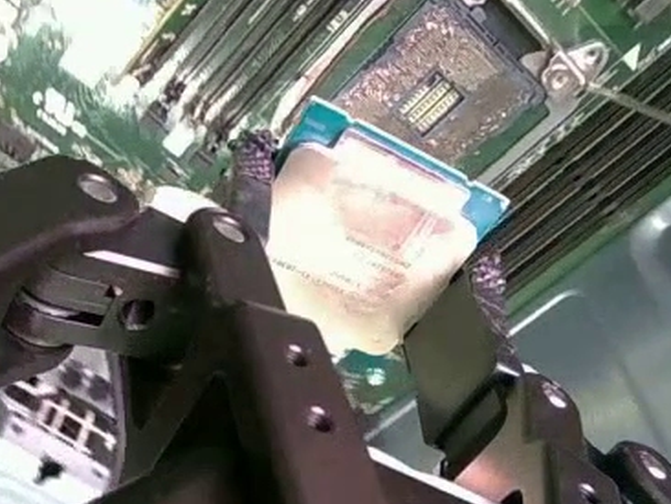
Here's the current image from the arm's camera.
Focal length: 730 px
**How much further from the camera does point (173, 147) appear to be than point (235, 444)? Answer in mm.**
about 161 mm

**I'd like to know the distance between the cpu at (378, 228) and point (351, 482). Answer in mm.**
about 77 mm

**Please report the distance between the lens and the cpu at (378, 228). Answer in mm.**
about 143 mm

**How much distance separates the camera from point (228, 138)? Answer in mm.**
about 255 mm

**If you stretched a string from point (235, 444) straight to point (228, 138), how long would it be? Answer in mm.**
about 189 mm

